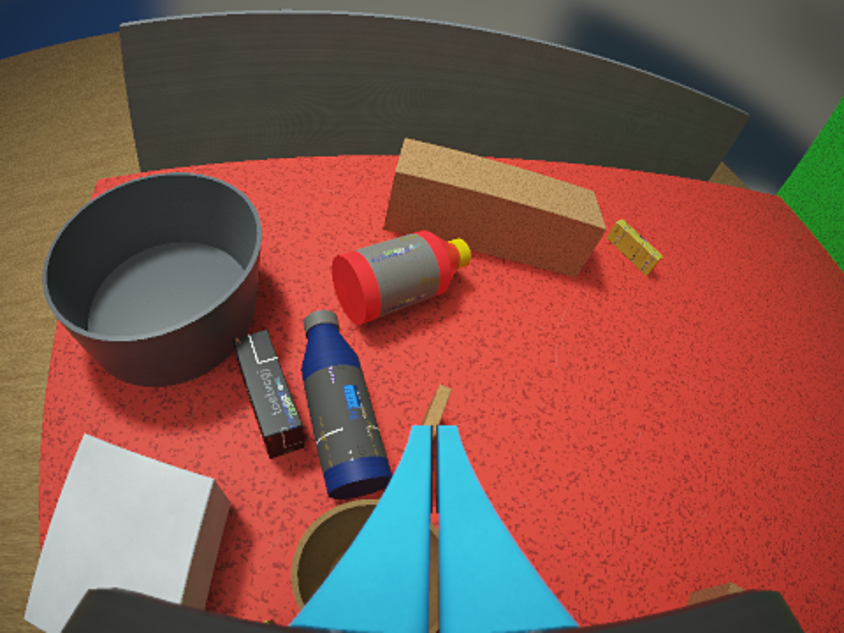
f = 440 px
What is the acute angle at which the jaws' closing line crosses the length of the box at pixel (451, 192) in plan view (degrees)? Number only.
5

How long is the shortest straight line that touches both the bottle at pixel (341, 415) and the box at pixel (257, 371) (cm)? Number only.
0.7

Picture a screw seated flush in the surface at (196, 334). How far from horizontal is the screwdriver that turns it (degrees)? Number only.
6

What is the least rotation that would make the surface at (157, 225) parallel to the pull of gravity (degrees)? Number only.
7

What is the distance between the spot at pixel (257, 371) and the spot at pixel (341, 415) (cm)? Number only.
7.1

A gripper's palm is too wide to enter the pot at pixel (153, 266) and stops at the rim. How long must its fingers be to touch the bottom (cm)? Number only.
8.0

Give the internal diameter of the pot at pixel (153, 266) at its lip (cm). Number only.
18.8

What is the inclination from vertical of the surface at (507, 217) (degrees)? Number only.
0

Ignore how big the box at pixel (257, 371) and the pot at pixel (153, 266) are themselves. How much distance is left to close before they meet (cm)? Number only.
1.0

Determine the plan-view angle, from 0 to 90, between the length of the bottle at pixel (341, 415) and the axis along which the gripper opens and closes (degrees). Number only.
71

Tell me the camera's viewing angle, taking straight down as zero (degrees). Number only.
40

